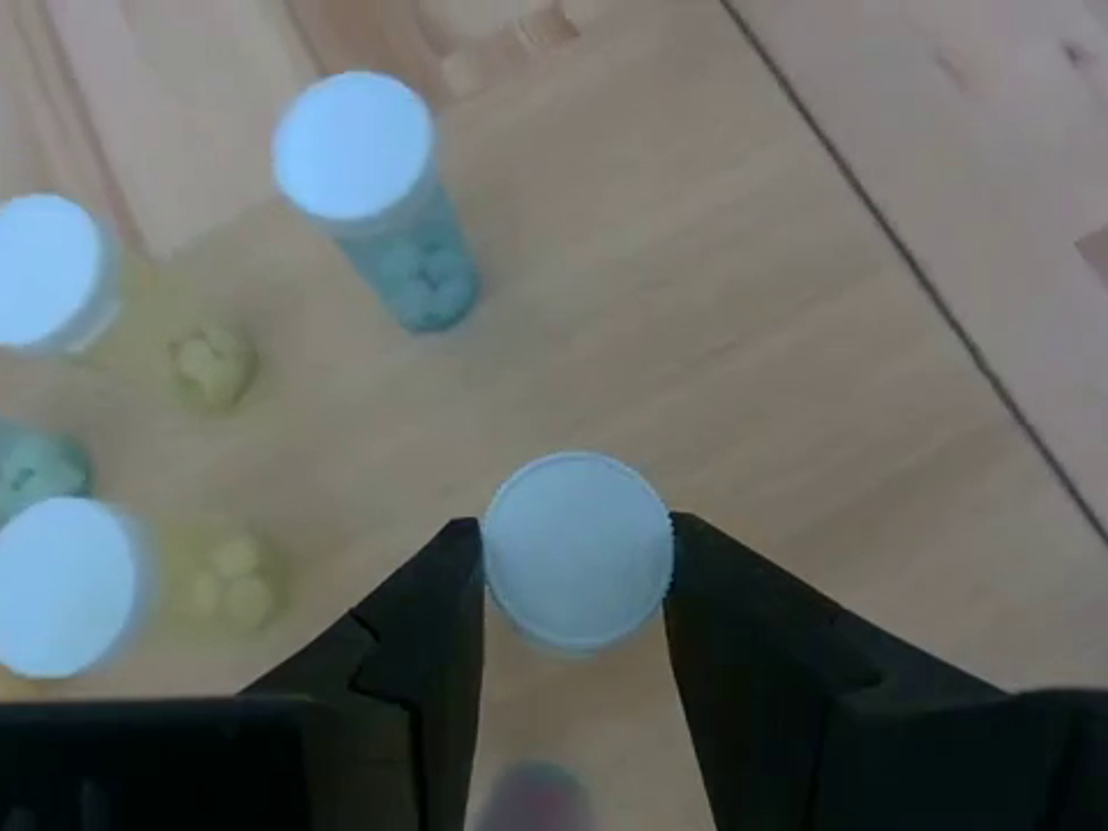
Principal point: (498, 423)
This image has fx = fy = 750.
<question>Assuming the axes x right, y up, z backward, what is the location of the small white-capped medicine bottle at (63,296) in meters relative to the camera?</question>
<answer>(-0.070, 0.020, -0.119)</answer>
